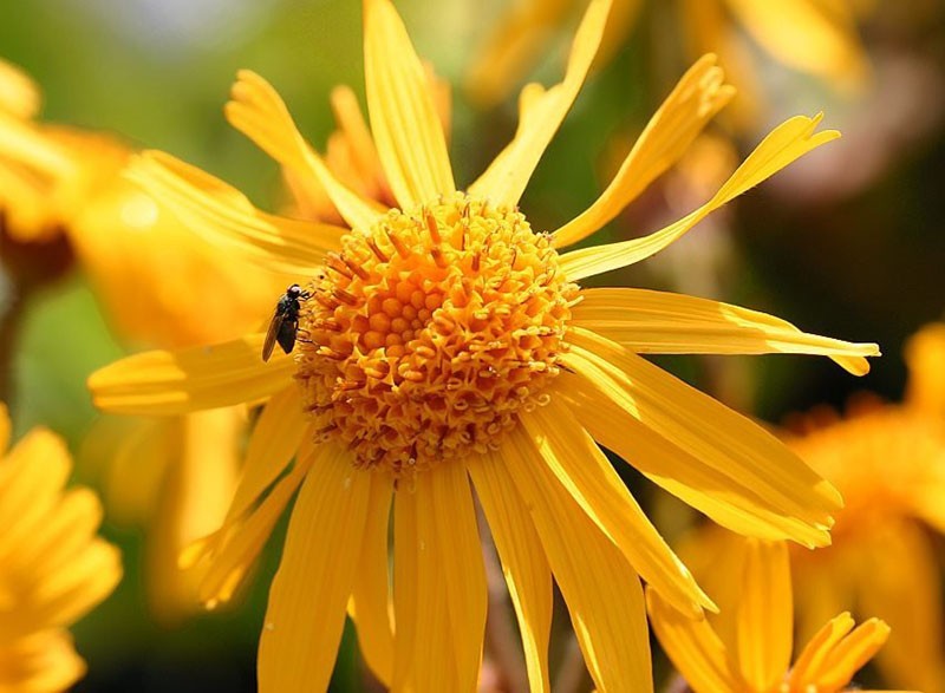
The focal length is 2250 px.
Could a parallel gripper set to 3 centimeters close around the disc floret @ [431, 333]? Return JSON.
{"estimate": true}
